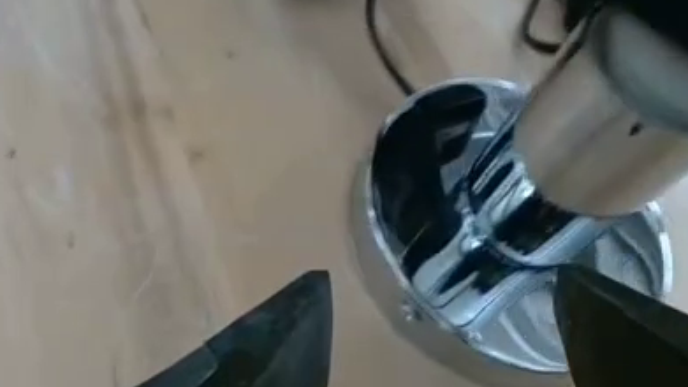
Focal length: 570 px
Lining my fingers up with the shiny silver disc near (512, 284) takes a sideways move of 2.0 cm right.
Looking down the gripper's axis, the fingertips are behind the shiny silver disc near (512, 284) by 3.8 cm.
